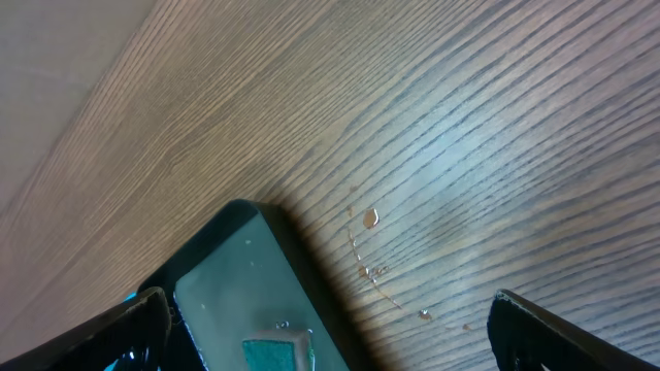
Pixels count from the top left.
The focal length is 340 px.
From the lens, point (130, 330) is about 7.8 cm away.
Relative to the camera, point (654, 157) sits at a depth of 18.2 cm.
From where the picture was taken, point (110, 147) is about 40.9 cm away.
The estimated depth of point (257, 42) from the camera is 30.4 cm.
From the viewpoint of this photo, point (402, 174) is 24.6 cm away.
